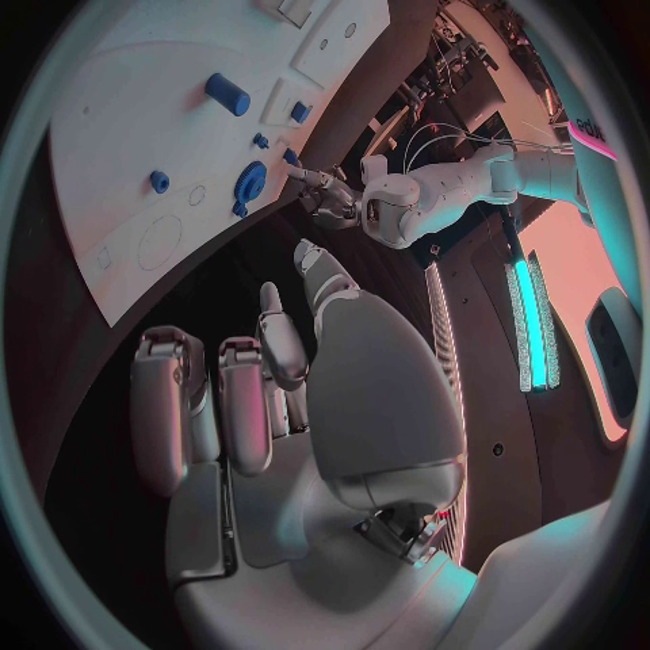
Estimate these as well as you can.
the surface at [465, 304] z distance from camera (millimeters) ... 1587
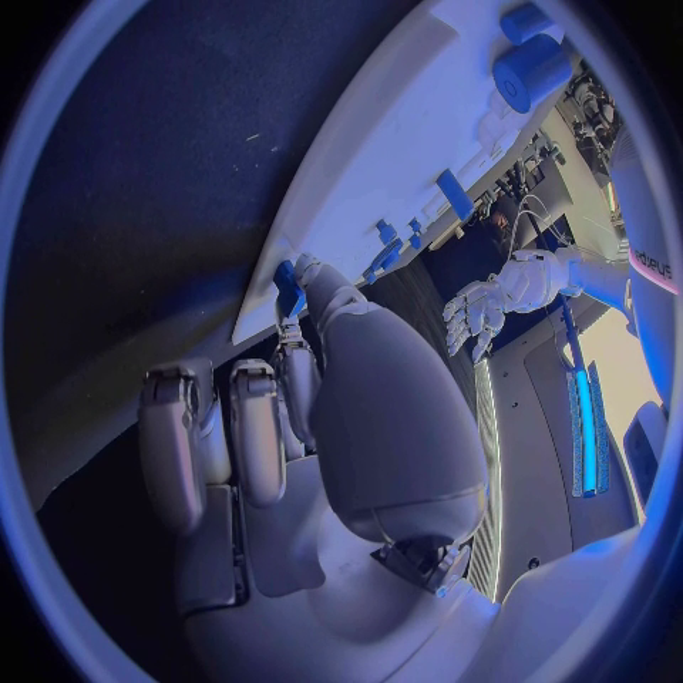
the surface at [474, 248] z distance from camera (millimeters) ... 1826
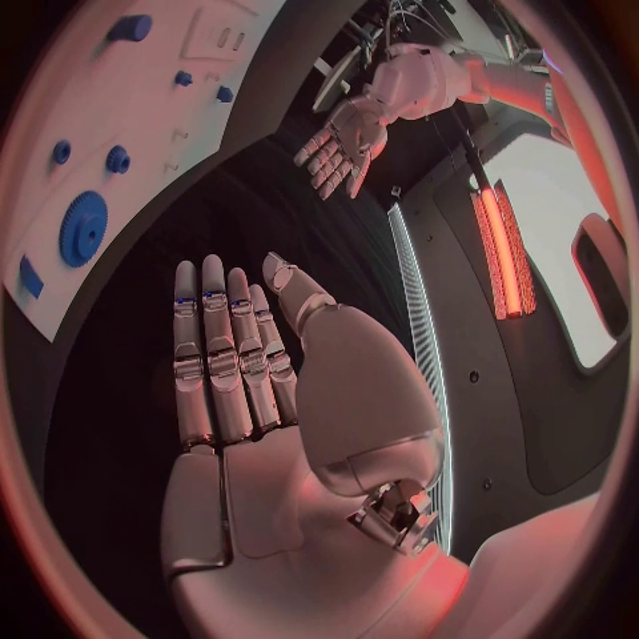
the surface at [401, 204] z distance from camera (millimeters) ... 2319
